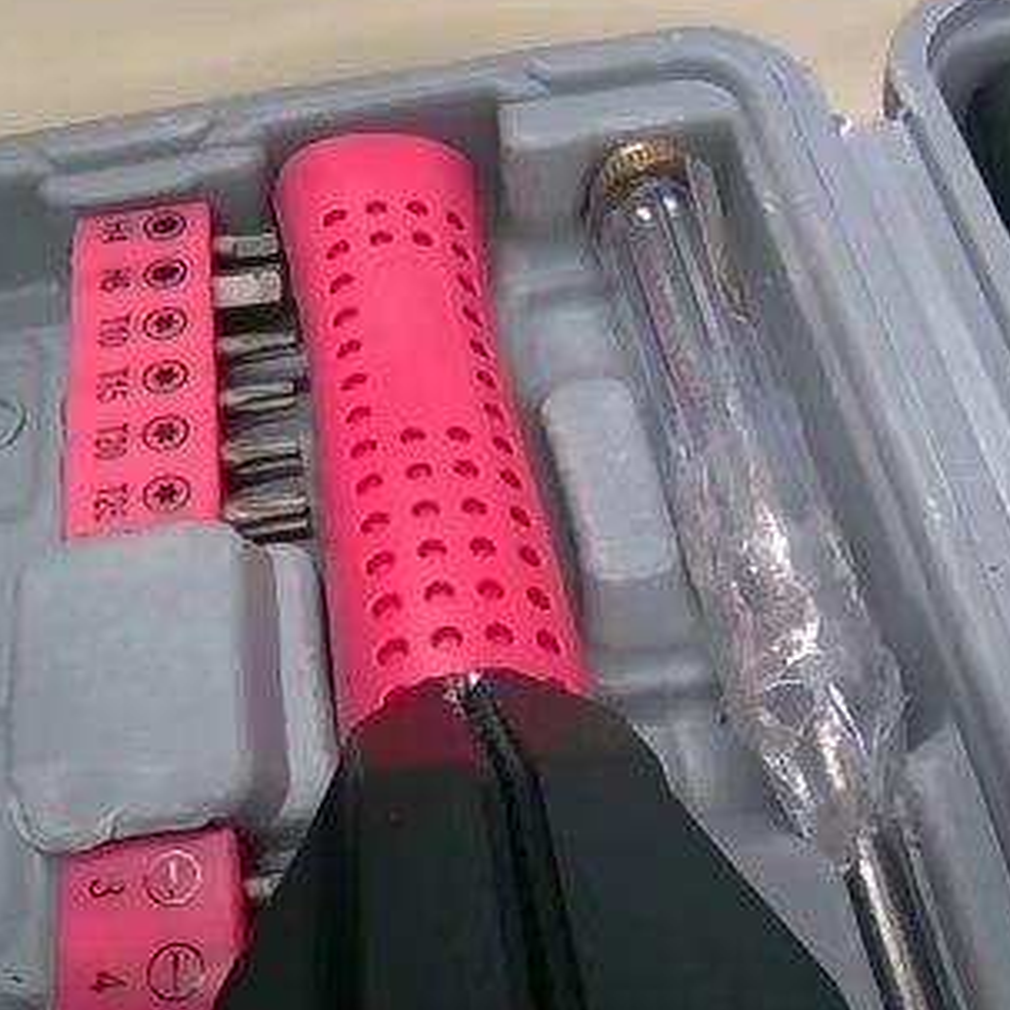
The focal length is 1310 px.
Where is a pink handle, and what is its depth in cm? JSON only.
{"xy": [438, 541], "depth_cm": 12.0}
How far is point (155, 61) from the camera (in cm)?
19.3
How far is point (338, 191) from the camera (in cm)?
14.6
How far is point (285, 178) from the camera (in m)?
0.152
